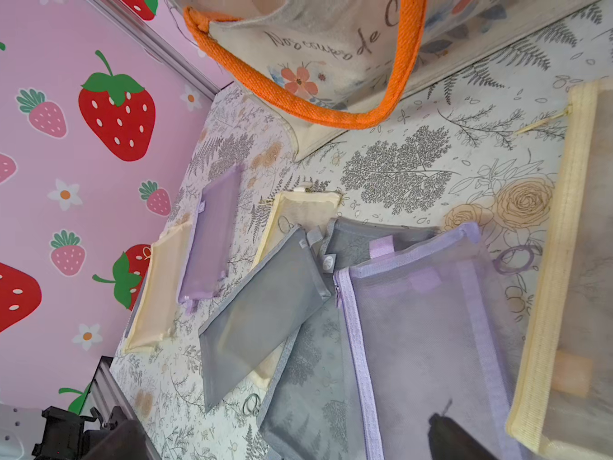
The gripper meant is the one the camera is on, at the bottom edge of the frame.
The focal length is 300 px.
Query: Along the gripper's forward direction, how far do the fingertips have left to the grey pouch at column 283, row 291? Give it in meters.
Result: 0.260 m in the pointing direction.
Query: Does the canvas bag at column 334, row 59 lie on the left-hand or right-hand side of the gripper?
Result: Right, judging by the image.
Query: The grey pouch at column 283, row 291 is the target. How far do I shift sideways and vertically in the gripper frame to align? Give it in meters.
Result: Shift 0.006 m to the left and 0.105 m down.
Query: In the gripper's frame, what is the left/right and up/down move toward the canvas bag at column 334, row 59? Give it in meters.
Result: The sideways and vertical offset from the gripper's axis to the canvas bag at column 334, row 59 is 0.039 m to the right and 0.119 m up.
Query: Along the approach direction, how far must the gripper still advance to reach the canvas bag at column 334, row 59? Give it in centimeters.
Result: 24.5 cm along the approach axis.
